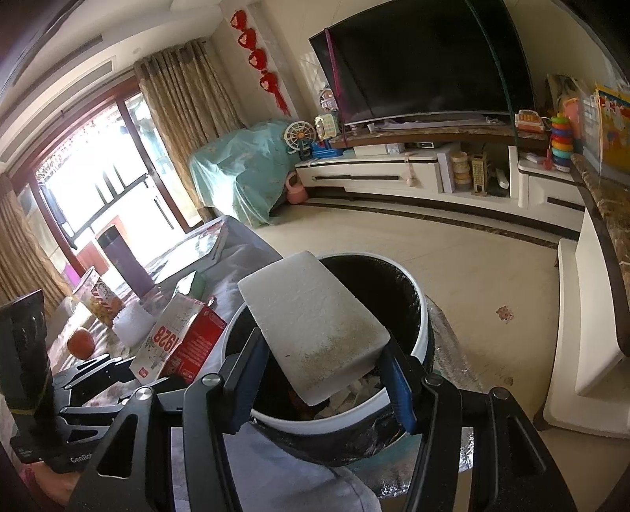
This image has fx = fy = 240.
From the camera's point of view, which is nearer: pixel <473, 138> or pixel <156, 198>? Answer in a sentence.
Comparing pixel <473, 138> and pixel <156, 198>, the smaller distance from the camera belongs to pixel <473, 138>.
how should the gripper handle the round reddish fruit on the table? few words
gently, so it doesn't bruise
What depth would a depth sensor at the camera report for the white foam block seen at <311, 319>? Answer in a sentence.
Looking through the camera, the white foam block seen at <311, 319> is about 4.5in away.
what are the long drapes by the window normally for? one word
shade
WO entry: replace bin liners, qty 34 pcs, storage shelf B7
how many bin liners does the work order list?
The work order lists 34 pcs of bin liners.
I'd like the distance from the camera to the black-lined trash bin seen at <414, 299>. Answer in a sentence.
The depth of the black-lined trash bin seen at <414, 299> is 8.1in.
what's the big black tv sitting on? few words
a long low tv cabinet
